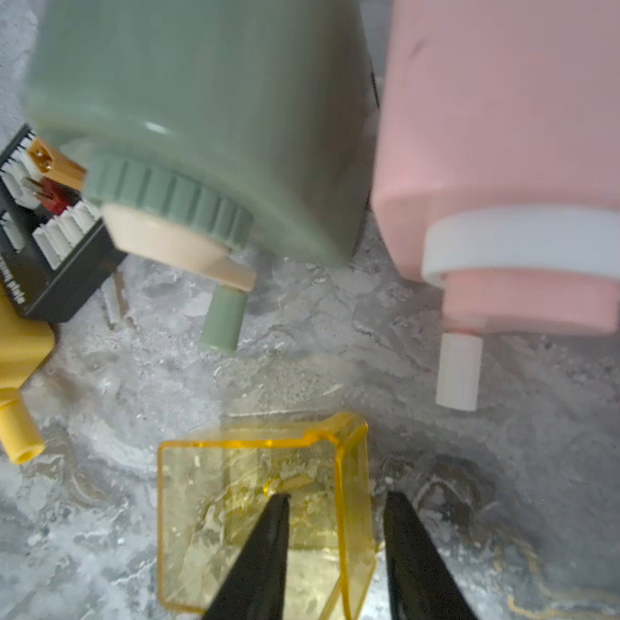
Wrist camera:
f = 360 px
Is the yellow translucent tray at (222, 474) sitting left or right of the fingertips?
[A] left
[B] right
A

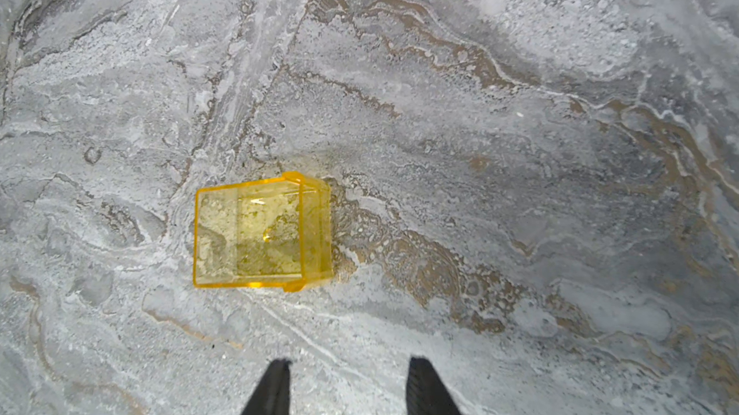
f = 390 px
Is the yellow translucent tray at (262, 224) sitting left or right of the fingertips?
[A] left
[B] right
A

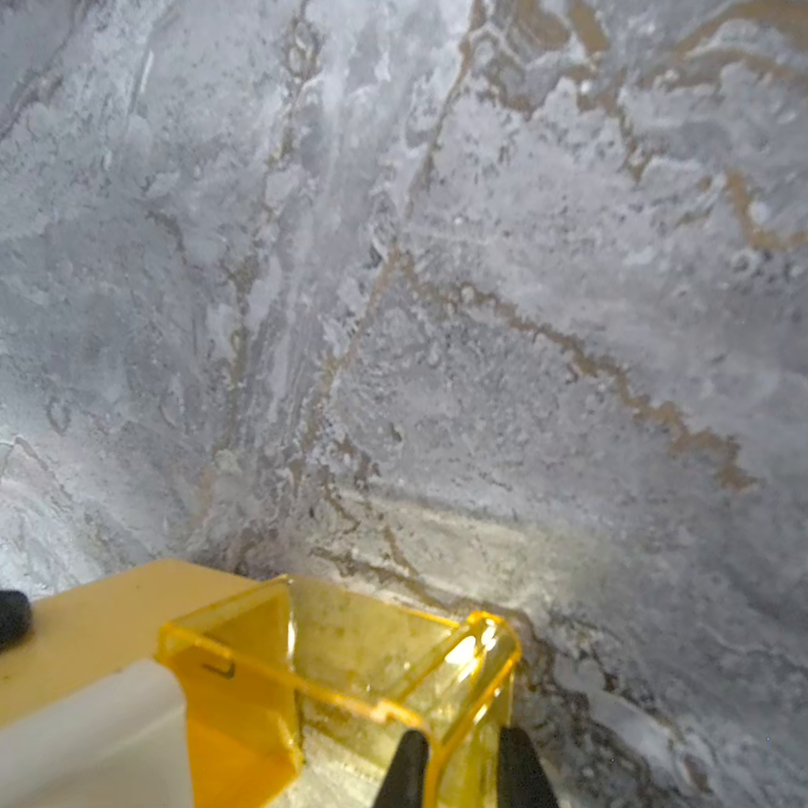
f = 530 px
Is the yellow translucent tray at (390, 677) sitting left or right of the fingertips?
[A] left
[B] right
A

